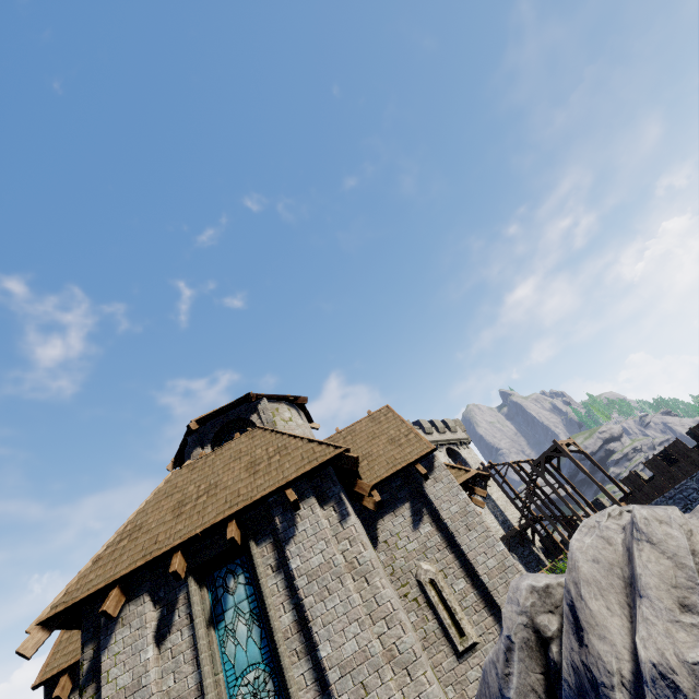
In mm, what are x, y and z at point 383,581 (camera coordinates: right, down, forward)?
(672, 4532, 6824)

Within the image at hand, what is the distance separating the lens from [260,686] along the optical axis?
6.28 metres

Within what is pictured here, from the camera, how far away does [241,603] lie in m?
7.13

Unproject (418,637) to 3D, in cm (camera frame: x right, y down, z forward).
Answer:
(167, 694, 843)

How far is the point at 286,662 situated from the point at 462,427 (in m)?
41.2

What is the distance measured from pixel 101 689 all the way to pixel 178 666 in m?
1.37

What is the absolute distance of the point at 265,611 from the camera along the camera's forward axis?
6.89 m

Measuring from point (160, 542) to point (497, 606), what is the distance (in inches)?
319

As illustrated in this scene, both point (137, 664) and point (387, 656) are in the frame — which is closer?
point (387, 656)

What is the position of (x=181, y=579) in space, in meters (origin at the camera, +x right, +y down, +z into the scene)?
(-3.35, 4.60, 6.99)

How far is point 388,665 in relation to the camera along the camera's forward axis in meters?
6.00

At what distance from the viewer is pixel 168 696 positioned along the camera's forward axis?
247 inches

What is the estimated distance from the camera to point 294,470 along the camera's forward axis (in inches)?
322

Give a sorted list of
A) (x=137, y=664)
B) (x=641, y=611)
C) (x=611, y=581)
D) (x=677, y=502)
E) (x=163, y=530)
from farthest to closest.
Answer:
1. (x=677, y=502)
2. (x=163, y=530)
3. (x=137, y=664)
4. (x=611, y=581)
5. (x=641, y=611)

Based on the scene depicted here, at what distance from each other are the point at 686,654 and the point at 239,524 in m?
7.25

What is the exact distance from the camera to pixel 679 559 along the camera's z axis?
170 inches

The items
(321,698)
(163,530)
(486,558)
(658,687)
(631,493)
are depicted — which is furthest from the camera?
(631,493)

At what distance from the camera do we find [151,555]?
7.46 m

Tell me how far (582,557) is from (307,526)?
4.96 metres

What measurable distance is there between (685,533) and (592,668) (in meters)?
2.13

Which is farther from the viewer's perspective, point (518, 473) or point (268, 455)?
point (518, 473)

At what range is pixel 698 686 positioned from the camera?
3.50 meters

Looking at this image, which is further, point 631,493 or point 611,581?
point 631,493
